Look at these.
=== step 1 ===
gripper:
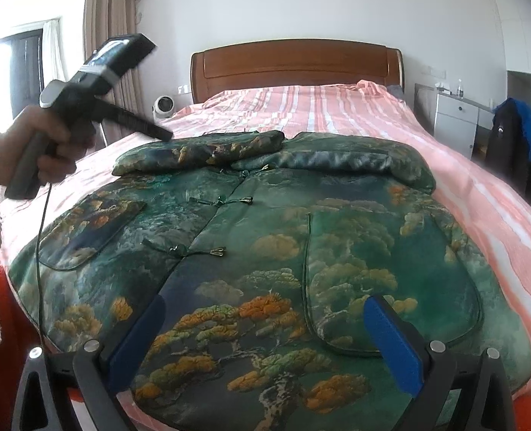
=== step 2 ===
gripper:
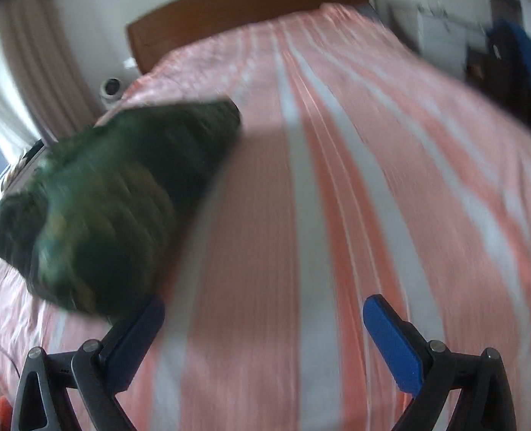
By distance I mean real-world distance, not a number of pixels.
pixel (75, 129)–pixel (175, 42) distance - 1.22 m
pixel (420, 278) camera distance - 0.14 m
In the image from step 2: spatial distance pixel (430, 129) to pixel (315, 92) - 0.24 m
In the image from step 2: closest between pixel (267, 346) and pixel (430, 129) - pixel (267, 346)
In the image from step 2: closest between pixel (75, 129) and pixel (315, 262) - pixel (315, 262)
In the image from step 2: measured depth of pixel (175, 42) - 1.31 m
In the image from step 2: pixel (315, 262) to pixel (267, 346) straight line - 0.07 m
